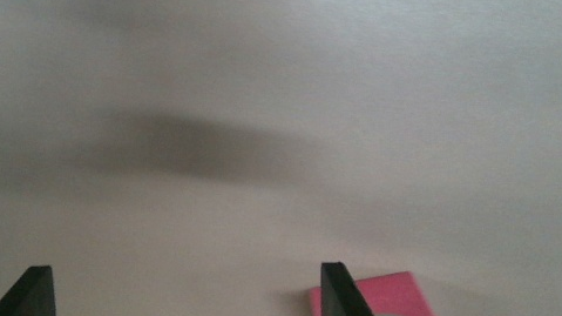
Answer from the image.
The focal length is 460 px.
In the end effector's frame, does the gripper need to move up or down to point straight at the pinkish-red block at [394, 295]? Down.
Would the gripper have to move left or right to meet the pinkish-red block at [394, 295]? Right.
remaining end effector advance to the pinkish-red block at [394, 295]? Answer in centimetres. 7.8 centimetres.
